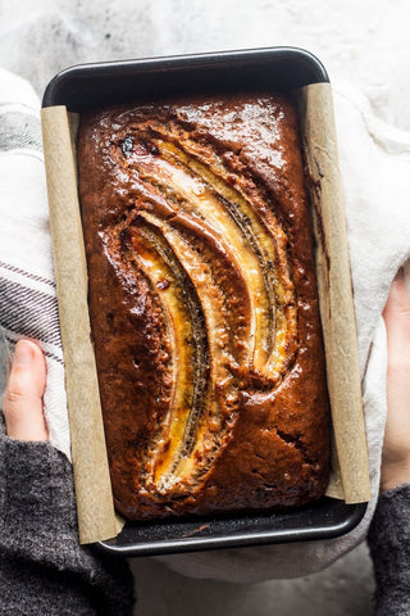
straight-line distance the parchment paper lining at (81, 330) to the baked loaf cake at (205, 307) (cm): 6
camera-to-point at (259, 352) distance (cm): 50
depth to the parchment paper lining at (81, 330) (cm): 50
